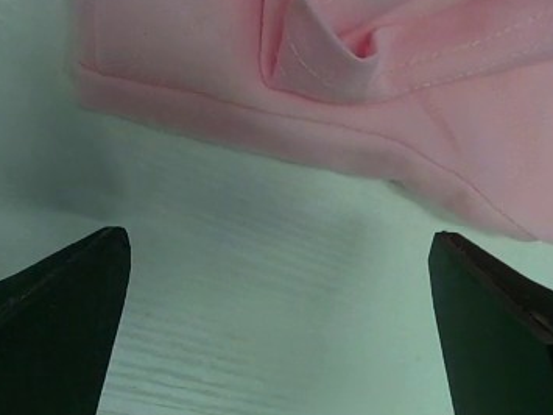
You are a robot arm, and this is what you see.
How far is pixel (234,392) from me, looking through this camera in inches? Just the number. -> 7.5
quick q: pixel (335,16) farther from cam than pixel (198,306)? (yes/no) -> no
Which one is more in the foreground, pixel (98,286) or pixel (243,280)? -> pixel (98,286)
Can you tell how far the folded sleeve at pixel (508,24) is from the camera in inches? Just the number. -> 6.4
